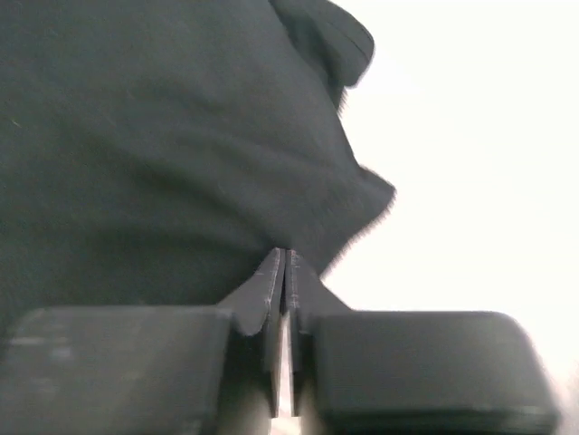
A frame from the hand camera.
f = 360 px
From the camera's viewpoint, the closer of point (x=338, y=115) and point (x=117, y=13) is point (x=117, y=13).
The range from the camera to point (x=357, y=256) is 7.1 inches.
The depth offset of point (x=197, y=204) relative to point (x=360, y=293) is -1.5 inches.
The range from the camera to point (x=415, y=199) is 8.4 inches.
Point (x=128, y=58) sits 5.4 inches from the camera.
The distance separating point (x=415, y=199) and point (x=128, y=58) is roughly 6.5 inches.
